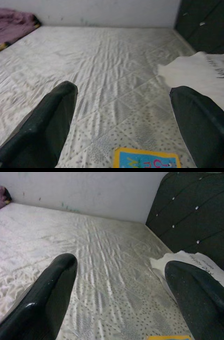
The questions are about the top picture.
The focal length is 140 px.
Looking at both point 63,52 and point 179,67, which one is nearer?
point 179,67

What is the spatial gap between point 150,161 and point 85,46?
84.1cm

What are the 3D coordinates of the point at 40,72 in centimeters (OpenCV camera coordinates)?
(-38.3, -5.3, 76.3)

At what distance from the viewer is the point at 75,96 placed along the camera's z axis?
0.097 m

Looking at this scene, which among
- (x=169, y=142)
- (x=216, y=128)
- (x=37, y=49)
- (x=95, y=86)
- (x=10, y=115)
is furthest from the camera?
(x=37, y=49)

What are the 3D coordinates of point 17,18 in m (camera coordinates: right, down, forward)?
(-0.843, -0.578, 1.287)

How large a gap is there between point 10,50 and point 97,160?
0.975 m

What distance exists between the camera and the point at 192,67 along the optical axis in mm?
547

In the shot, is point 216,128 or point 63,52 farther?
point 63,52

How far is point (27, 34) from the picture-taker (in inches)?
47.50

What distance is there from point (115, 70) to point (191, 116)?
0.703 meters

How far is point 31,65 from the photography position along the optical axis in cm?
82.6

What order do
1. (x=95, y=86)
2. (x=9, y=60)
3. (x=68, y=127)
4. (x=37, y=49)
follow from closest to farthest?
(x=68, y=127)
(x=95, y=86)
(x=9, y=60)
(x=37, y=49)

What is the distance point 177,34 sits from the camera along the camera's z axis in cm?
118.4

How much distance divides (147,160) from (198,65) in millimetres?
395

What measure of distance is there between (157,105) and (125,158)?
10.24 inches

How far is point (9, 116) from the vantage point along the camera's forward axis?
535mm

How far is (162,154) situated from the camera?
0.426m

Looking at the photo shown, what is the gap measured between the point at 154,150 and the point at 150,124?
0.307 feet

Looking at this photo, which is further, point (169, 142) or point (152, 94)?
point (152, 94)

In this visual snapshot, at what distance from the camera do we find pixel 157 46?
1.014m

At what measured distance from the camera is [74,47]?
1.003 metres

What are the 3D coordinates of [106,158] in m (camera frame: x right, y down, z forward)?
(-0.015, 0.223, 0.416)
